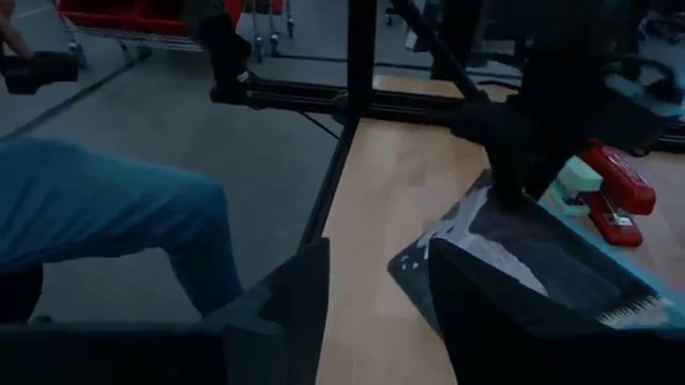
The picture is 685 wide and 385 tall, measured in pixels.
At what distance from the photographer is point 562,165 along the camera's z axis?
0.317 meters

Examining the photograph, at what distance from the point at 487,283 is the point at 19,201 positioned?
60.8 centimetres

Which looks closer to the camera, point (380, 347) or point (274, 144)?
point (380, 347)

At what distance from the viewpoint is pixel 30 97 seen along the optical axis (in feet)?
6.975

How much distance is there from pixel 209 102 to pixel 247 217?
3.399 feet

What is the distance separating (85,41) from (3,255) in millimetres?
3122

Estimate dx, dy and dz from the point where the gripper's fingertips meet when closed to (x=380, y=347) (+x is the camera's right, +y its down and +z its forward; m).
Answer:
(0.021, 0.122, 0.209)

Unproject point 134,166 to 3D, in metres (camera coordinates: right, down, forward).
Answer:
(-0.351, -0.044, 0.574)

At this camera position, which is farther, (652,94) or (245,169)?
(245,169)

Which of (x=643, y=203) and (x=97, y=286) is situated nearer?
(x=643, y=203)

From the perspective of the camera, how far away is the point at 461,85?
0.541 meters

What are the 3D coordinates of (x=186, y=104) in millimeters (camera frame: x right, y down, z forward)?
(-953, -532, 2078)

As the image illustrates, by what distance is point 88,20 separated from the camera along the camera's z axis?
2.212m

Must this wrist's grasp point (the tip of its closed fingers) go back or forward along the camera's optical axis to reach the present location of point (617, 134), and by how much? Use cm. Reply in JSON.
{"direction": "forward", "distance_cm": 15.7}

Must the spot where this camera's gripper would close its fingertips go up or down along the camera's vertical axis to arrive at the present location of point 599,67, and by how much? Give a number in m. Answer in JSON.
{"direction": "up", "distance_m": 0.113}

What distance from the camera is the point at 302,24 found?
3.174 meters

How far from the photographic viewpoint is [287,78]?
238.1 centimetres

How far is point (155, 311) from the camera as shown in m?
1.087

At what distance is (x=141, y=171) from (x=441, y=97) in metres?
0.530

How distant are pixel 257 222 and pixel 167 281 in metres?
0.380

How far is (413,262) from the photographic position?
1.262 ft

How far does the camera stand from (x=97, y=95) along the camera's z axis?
2.159 meters

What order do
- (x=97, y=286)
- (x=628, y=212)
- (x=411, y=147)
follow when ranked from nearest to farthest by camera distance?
(x=628, y=212), (x=411, y=147), (x=97, y=286)

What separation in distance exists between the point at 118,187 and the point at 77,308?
2.736 ft

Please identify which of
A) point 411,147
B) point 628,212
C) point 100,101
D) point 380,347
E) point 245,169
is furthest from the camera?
point 100,101

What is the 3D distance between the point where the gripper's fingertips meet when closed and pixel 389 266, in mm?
283

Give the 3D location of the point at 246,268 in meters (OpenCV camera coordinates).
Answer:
(-0.351, 0.269, 1.233)
